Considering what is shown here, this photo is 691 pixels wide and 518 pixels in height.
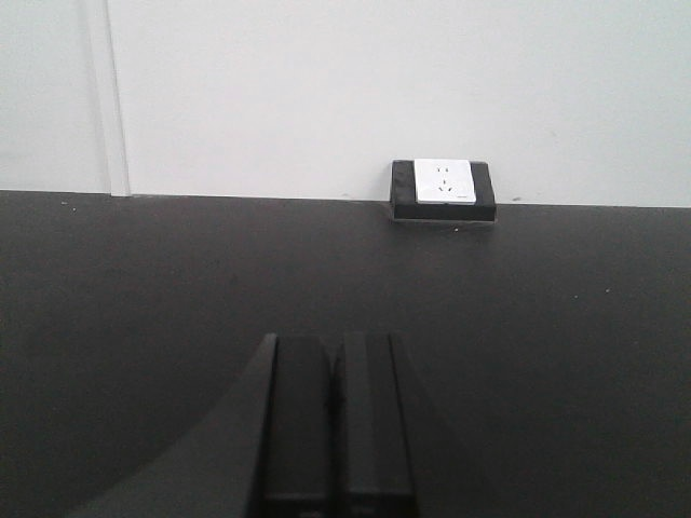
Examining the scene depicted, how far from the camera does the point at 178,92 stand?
80.6 cm

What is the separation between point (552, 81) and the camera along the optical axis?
78.7cm

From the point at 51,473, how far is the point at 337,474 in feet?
1.051

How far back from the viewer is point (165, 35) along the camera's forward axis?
775mm

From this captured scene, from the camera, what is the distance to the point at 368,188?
33.64 inches

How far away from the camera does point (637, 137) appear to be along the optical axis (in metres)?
0.815

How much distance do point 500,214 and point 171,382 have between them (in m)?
0.566

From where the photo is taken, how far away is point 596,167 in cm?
83.4

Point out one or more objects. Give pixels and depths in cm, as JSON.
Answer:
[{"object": "white wall", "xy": [324, 85], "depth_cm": 79.7}, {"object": "socket box", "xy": [444, 189], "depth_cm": 77.9}]

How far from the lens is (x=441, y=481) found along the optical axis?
73 millimetres

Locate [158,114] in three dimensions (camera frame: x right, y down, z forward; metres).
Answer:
(-0.269, -0.187, 0.819)

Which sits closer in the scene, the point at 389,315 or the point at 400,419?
the point at 400,419

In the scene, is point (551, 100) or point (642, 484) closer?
point (642, 484)

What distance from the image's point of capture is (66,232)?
69.8 cm

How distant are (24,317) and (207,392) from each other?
0.714ft

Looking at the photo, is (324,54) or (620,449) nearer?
(620,449)

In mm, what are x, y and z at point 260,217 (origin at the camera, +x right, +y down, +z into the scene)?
(-106, -28, 772)

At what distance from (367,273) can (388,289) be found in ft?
0.145
